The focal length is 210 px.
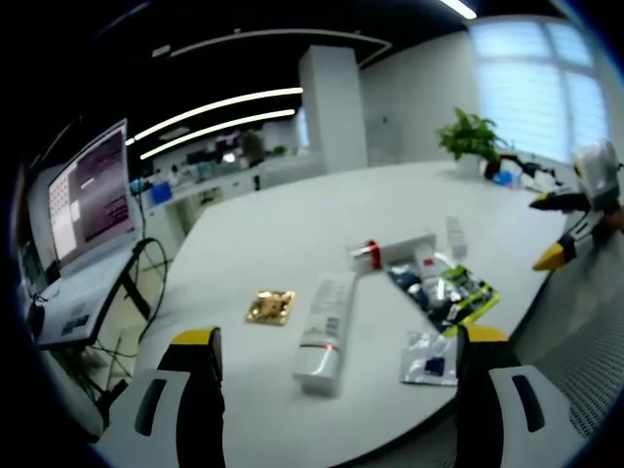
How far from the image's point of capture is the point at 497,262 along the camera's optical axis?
0.280 m

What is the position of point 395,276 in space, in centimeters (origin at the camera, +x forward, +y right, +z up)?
(30.0, 9.5, -5.4)

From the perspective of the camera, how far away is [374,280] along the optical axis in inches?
11.98

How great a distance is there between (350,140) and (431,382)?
9.800ft

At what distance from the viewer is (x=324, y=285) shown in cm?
28.5

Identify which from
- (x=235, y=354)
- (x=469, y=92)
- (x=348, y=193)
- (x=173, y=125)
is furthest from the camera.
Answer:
(x=173, y=125)

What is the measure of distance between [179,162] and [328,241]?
5.462 metres

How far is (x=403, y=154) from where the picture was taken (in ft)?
9.389

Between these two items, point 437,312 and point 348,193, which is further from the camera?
point 348,193

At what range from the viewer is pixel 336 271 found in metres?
0.337

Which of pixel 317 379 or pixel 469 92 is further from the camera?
pixel 469 92

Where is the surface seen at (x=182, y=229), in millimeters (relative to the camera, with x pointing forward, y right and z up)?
(2262, -2005, 148)

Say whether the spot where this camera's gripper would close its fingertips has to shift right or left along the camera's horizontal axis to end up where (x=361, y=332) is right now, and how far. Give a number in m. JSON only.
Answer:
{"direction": "right", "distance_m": 0.037}

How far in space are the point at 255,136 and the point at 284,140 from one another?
5.616 ft

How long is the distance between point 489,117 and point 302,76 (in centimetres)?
255.0

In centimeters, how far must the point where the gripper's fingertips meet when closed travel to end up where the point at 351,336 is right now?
11.6

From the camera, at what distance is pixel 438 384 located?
0.144m

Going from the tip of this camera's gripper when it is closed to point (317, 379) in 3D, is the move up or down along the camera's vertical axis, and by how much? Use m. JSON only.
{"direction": "down", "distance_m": 0.074}

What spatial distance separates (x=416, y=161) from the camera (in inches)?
106.15

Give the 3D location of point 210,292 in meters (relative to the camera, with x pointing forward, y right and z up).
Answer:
(0.318, -0.219, -0.094)

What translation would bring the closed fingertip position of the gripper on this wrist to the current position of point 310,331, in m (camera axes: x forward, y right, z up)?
(0.077, -0.020, -0.044)

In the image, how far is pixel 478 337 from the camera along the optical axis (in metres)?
0.074

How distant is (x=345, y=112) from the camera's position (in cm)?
247.1

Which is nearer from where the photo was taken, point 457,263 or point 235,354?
point 235,354

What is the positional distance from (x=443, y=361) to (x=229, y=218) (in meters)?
0.760

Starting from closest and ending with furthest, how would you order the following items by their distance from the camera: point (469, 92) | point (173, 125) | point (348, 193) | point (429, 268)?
point (429, 268), point (348, 193), point (469, 92), point (173, 125)

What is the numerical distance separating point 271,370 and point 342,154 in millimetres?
2893
